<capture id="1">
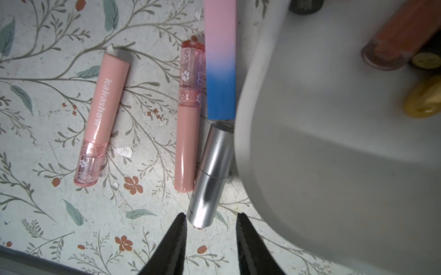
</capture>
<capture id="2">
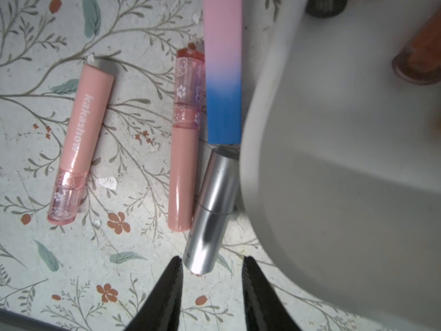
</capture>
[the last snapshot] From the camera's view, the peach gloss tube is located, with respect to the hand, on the left.
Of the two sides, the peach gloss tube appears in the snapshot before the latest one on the left.
